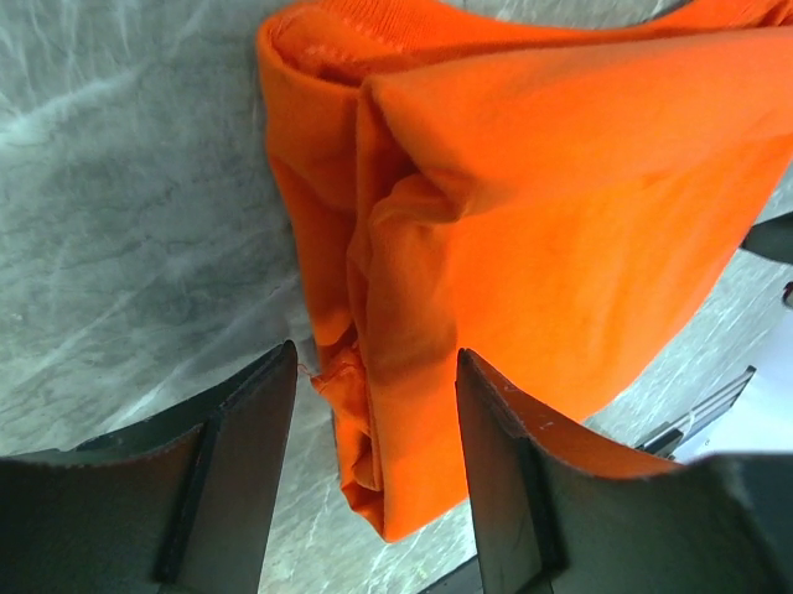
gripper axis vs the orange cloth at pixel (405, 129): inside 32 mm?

no

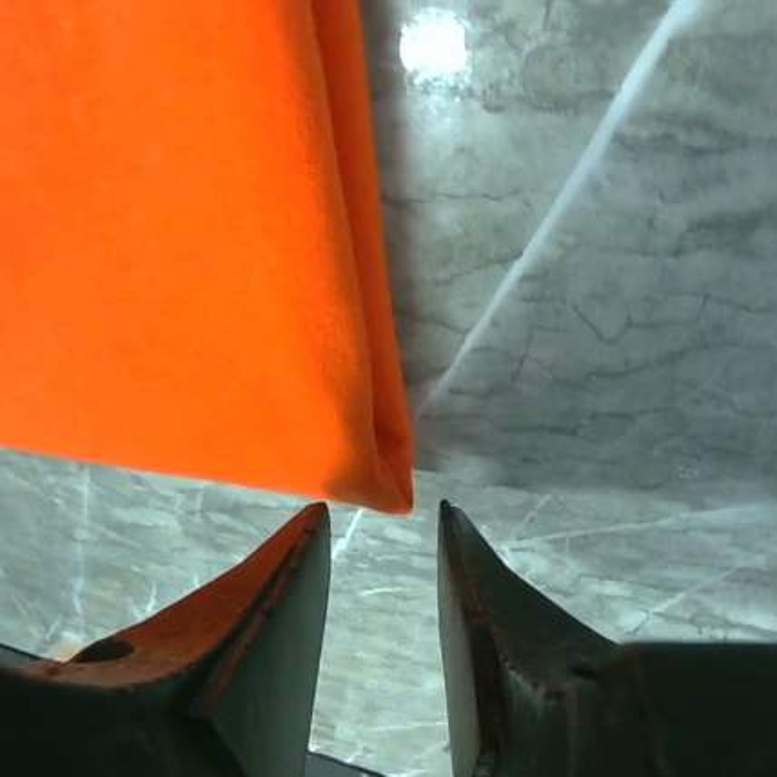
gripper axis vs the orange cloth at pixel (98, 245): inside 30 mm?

no

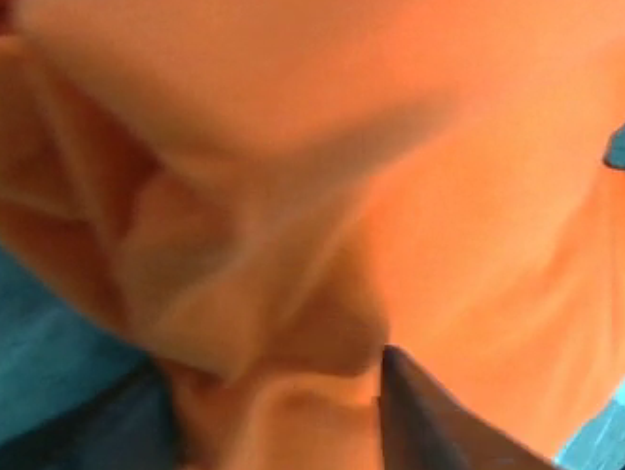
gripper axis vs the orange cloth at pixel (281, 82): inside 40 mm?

no

